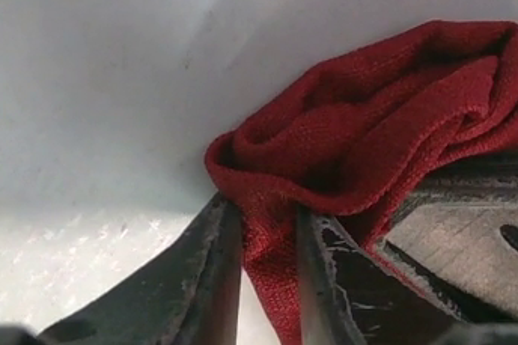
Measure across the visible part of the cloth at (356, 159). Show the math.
True span ≈ 8.0 cm
Edge pixels: (247, 272), (488, 23)
Span in the image = √((488 - 247)² + (272 - 23)²) = 347 px
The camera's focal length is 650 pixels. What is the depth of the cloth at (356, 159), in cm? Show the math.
Distance = focal length · true span / span in the image = 650 · 8.0 / 347 = 15.0 cm
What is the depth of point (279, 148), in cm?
13.7
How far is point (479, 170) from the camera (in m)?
0.150
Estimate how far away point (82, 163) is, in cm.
12.7
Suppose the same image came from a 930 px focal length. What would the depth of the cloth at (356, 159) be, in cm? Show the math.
Distance = focal length · true span / span in the image = 930 · 8.0 / 347 = 21.4 cm
